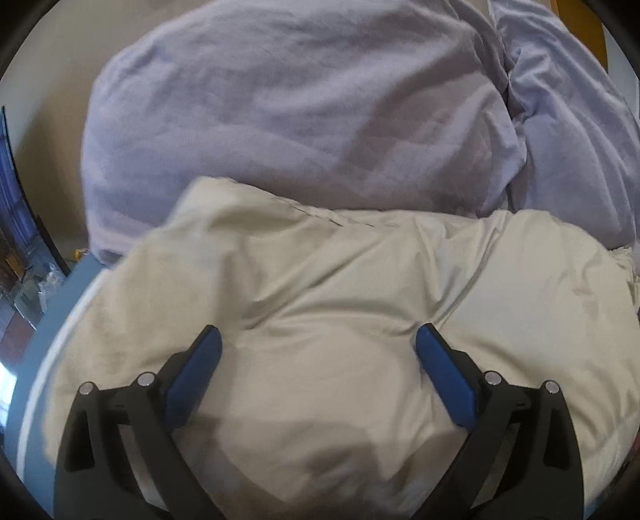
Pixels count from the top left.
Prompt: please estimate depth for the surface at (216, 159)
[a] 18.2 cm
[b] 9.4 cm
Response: a

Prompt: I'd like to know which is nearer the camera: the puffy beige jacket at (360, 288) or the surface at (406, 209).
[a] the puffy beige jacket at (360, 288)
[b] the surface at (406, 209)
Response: a

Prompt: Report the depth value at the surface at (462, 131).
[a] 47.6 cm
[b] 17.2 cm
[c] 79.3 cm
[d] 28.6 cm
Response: b

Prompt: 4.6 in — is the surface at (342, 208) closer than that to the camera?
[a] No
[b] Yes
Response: a

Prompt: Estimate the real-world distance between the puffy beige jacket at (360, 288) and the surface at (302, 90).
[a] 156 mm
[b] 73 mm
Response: a

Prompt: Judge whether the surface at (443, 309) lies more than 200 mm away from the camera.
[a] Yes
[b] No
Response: b

